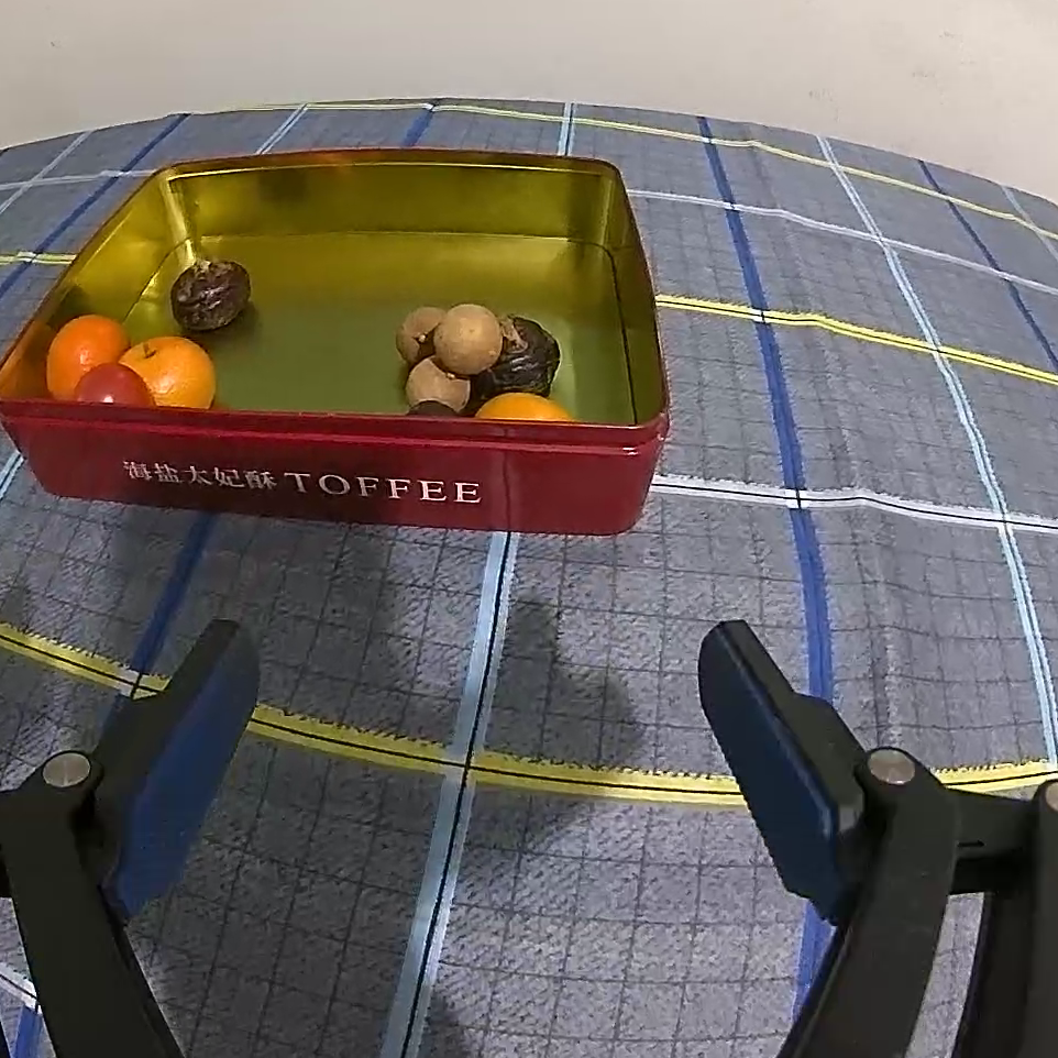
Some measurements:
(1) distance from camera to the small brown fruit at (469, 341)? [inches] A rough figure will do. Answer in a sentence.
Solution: From the lens, the small brown fruit at (469, 341) is about 9 in away.
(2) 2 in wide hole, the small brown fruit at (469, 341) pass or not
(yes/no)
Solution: Yes.
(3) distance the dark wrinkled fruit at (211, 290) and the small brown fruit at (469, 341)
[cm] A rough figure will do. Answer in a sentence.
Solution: distance from the dark wrinkled fruit at (211, 290) to the small brown fruit at (469, 341) is roughly 13 cm
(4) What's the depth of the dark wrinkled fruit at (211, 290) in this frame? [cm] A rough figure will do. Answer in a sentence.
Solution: The dark wrinkled fruit at (211, 290) sits 28 cm from the camera.
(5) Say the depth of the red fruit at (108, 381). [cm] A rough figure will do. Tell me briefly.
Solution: The red fruit at (108, 381) sits 20 cm from the camera.
